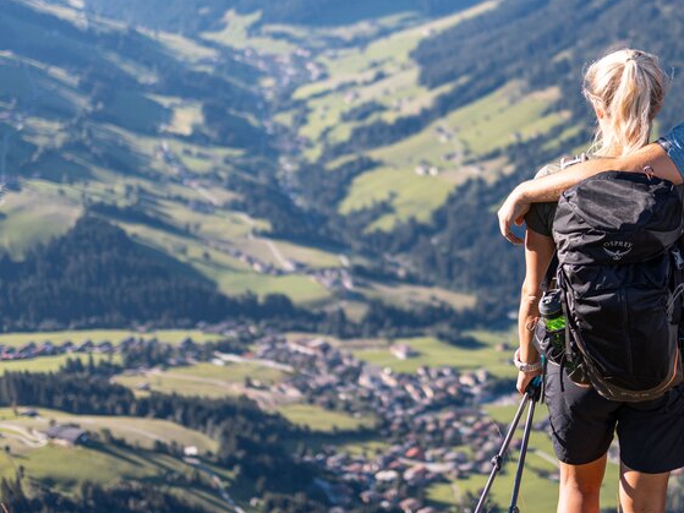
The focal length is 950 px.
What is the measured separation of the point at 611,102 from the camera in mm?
4992

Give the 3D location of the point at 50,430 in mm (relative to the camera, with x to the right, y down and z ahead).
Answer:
(-21878, 13087, 77436)

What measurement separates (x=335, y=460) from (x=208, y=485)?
35.5 feet

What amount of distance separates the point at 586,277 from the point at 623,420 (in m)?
0.97

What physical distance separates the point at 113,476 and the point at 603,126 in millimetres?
68341

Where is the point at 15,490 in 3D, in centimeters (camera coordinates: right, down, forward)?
(-2007, 1442, 6387)

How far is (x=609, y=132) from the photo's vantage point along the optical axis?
16.5 feet

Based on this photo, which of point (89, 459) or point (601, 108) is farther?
point (89, 459)

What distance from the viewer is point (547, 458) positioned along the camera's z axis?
7756 cm

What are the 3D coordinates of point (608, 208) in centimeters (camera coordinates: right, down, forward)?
(133, -23, 463)

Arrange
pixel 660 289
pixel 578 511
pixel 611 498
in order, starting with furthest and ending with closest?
pixel 611 498 → pixel 578 511 → pixel 660 289

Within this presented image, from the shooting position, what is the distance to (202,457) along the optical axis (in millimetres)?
76497

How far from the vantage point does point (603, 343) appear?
4761mm

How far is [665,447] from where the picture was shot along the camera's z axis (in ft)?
16.9

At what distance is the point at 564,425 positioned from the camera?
5301mm

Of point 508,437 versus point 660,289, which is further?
point 508,437

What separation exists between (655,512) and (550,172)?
200 centimetres

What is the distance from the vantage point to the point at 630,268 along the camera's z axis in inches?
184

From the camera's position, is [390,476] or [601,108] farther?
[390,476]

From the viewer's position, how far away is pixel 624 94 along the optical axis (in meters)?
4.94

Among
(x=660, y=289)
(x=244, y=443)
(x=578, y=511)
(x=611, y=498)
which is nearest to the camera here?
(x=660, y=289)

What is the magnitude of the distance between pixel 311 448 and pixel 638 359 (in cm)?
7709

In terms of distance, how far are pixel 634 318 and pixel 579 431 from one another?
3.09ft
